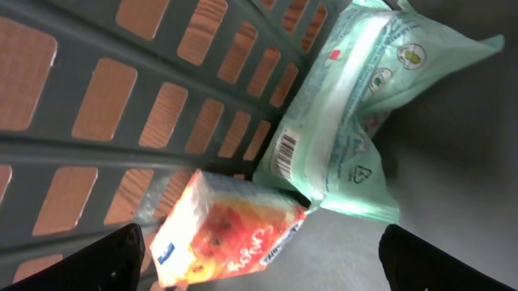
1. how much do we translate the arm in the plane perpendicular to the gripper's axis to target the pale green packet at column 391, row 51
Jog 5.9 centimeters right and 5.9 centimeters up.
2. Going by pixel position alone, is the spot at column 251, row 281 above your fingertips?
No.
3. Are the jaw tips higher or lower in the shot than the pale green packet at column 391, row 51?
In the shot, the jaw tips appear lower than the pale green packet at column 391, row 51.
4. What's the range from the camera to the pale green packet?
Its depth is about 11.6 centimeters.
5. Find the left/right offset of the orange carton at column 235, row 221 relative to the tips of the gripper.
It comes to 1.1 centimeters left.
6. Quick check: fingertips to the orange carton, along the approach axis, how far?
Looks like 1.9 centimeters.
